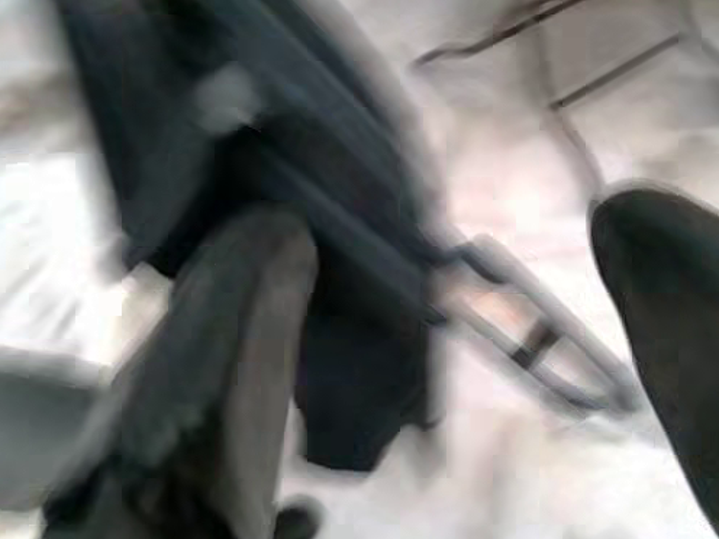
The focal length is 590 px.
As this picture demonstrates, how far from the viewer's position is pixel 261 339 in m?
0.074

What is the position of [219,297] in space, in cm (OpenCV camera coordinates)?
(-1.7, 0.4, 7.3)

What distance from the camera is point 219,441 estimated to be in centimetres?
6.9

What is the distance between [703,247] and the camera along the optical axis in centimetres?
7.1

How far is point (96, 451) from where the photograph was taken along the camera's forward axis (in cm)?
6.7

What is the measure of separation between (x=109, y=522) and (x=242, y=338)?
0.023m

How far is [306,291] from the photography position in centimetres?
10.1

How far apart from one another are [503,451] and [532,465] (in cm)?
4.3

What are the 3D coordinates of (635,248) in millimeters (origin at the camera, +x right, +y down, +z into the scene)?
(42, -3, 86)

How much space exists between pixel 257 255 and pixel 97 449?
30 millimetres

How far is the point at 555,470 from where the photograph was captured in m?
0.783

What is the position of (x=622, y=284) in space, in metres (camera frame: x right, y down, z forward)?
(0.042, 0.003, 0.091)

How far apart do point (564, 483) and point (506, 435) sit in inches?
3.83

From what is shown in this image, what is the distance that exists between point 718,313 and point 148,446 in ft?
0.218

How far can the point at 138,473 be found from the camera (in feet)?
0.210

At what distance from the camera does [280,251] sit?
3.36 inches

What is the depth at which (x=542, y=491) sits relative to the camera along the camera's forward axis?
77.7 centimetres
